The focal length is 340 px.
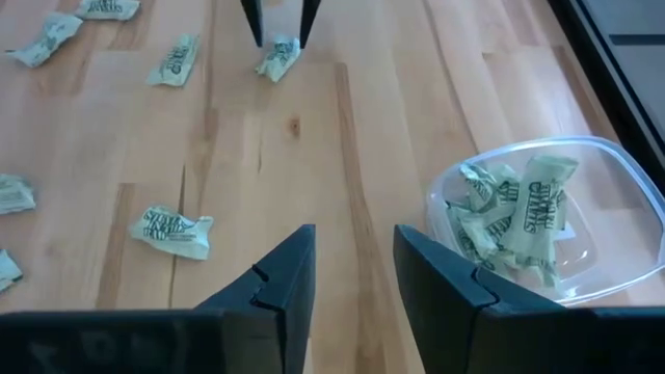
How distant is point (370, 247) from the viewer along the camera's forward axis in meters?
0.233

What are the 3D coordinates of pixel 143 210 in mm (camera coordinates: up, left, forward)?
(-17, 129, 233)

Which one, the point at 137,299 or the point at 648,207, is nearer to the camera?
the point at 137,299

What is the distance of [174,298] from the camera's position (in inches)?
8.27

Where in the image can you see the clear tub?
(614,166)

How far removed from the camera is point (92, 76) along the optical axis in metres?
0.278

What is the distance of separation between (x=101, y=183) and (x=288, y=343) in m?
0.234

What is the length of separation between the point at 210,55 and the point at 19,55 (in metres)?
0.151

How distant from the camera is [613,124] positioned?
293mm

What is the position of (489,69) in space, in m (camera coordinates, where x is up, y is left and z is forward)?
(0.109, -0.148, 0.312)

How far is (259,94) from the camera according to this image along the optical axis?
0.282 meters

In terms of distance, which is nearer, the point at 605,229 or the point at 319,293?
the point at 319,293

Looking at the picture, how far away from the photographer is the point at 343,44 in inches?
12.31

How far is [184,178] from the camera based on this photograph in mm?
245

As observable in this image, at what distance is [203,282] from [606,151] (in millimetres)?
283

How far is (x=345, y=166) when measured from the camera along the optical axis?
0.847 feet

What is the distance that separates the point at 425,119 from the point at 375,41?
96mm

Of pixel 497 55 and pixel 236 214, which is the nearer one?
pixel 236 214
